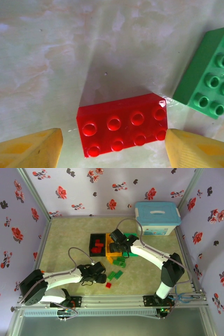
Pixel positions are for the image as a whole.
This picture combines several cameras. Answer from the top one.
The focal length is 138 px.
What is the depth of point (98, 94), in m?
0.109
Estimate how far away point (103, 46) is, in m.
0.103
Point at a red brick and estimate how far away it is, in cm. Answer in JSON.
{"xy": [122, 122], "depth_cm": 9.3}
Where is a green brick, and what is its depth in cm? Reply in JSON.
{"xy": [204, 77], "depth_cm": 10.0}
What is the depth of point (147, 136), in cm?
9.7
